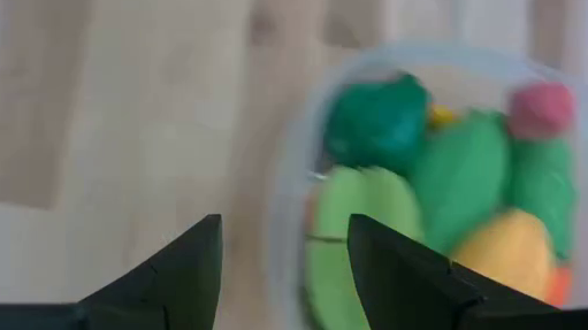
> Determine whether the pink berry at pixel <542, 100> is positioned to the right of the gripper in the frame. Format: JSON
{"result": true}
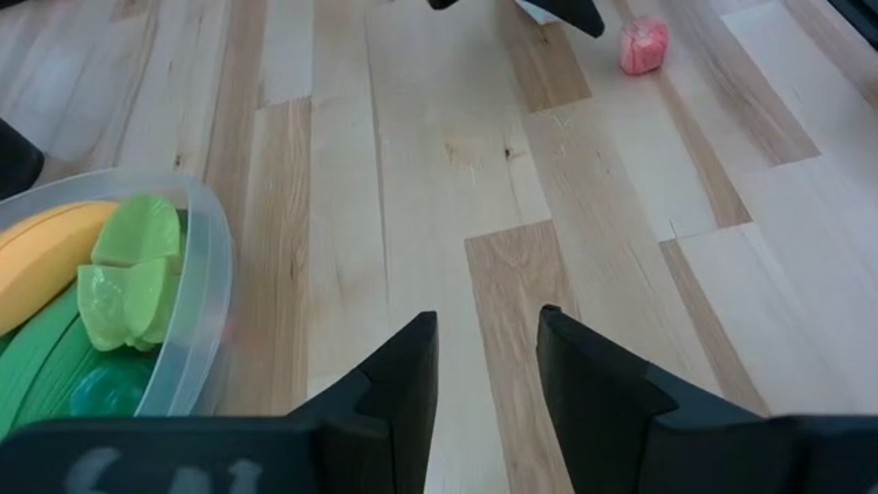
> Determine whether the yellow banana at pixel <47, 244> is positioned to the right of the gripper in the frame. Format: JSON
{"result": false}
